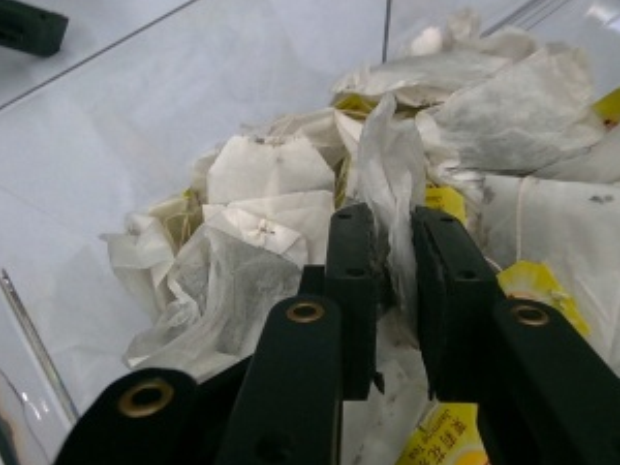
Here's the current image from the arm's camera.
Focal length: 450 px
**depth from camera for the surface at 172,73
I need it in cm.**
About 24.5 cm from the camera.

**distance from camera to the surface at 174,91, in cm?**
It's roughly 24.0 cm from the lens.

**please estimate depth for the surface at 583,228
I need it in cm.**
About 10.8 cm.

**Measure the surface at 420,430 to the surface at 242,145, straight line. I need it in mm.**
93 mm or so.

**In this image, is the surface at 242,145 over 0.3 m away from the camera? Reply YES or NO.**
NO

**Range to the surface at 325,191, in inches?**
Somewhere near 5.5 in.

